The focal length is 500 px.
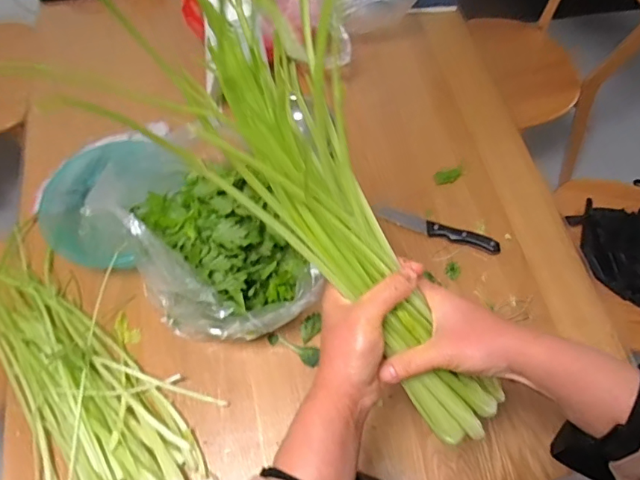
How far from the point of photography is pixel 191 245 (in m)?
0.608

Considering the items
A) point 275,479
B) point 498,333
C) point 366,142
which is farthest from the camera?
point 366,142

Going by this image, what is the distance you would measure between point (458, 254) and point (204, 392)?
39.6 cm

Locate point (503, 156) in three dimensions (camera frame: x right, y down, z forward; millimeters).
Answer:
(305, -138, 807)

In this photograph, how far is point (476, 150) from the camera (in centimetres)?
81.3

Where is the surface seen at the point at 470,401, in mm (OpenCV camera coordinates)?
(128, 138, 409)

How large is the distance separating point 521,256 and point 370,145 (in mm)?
299

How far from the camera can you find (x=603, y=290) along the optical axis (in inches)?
39.68

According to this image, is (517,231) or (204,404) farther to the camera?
(517,231)

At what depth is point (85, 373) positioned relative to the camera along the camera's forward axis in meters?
0.624

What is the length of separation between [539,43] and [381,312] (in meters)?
1.217

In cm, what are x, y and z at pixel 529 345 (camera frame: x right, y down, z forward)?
(16.0, 8.0, 36.6)

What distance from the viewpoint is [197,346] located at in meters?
0.673

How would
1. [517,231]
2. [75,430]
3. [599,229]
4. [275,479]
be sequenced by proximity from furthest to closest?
[599,229] → [517,231] → [75,430] → [275,479]

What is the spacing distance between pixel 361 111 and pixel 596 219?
60.2 cm

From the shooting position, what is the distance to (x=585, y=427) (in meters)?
0.354

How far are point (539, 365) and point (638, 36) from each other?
1132 mm

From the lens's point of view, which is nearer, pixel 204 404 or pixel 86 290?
pixel 204 404

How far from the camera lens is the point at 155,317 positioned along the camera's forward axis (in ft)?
2.282

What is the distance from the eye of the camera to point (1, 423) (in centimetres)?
63.0

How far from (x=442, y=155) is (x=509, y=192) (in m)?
0.124

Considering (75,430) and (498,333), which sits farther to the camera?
(75,430)

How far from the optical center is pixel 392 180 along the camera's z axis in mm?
786
